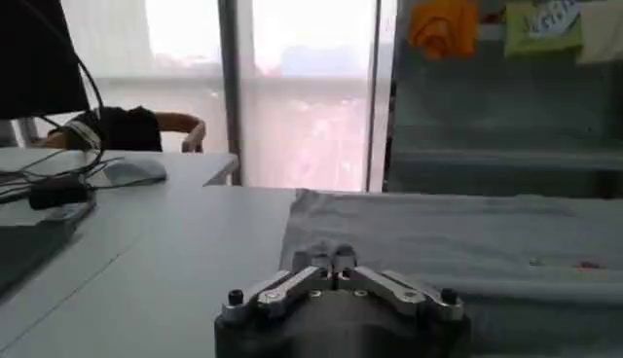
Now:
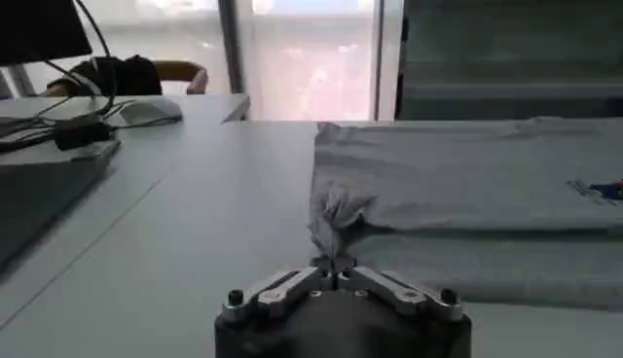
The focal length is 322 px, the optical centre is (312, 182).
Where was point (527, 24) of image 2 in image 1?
[511, 95]
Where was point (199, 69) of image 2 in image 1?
[198, 122]
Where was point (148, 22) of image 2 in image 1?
[155, 77]
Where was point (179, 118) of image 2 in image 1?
[163, 178]
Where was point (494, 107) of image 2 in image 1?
[484, 170]
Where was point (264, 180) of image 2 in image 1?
[230, 256]
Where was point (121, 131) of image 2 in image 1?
[100, 192]
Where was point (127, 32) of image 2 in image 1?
[137, 83]
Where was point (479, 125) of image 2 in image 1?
[458, 202]
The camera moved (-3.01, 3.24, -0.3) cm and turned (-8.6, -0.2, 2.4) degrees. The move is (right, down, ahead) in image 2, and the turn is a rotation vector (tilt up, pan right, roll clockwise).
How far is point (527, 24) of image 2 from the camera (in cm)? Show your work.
In image 1: (511, 95)
Lens distortion: small
With the camera's turn undone = (511, 95) rotated by (8.6, 0.2, -2.4) degrees = (519, 31)
Parallax in x = 519 - 527 = -8 px, too small to triangulate
Estimated depth ≈ 119.6 cm
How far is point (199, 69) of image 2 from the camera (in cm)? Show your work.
In image 1: (198, 122)
Lens distortion: small
With the camera's turn undone = (198, 122) rotated by (8.6, 0.2, -2.4) degrees = (191, 75)
Parallax in x = 191 - 199 = -8 px, too small to triangulate
Estimated depth ≈ 139.0 cm
